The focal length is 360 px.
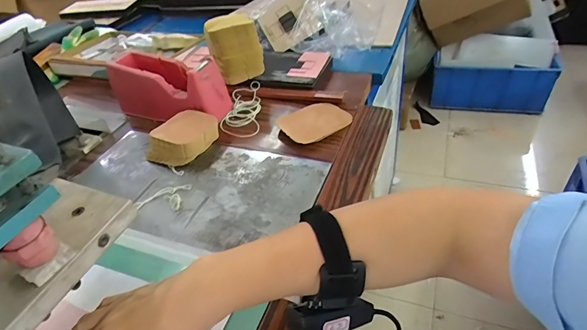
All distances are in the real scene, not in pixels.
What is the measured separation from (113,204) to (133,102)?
354mm

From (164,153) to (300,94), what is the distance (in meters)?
0.242

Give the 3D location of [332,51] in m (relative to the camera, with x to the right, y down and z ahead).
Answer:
(0.073, -0.213, 0.683)

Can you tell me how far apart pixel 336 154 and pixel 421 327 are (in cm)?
76.3

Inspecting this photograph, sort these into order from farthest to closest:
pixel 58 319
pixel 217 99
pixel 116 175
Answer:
1. pixel 217 99
2. pixel 116 175
3. pixel 58 319

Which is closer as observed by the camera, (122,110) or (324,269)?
(324,269)

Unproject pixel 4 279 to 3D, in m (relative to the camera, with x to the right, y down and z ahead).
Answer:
(-0.211, 0.083, 0.264)

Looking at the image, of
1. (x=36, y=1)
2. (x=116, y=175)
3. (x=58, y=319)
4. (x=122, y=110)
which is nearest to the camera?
(x=58, y=319)

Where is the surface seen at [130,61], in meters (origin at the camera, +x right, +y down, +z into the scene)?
(-0.278, -0.176, 0.617)

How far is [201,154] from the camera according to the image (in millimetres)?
530

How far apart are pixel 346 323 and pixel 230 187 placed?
0.234m

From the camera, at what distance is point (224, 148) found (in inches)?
20.96

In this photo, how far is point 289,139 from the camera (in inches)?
20.52

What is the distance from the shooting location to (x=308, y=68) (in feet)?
2.092

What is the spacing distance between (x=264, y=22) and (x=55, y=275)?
0.628 m

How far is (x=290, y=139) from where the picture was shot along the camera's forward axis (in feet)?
1.708

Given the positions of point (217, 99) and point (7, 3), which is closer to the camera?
point (217, 99)

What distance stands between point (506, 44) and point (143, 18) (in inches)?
80.67

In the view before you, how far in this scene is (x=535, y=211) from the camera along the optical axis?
245 mm

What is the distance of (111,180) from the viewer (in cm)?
50.8

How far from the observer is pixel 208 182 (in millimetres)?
482

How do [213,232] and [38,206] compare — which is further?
[213,232]

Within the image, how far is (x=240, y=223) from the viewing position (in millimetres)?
423
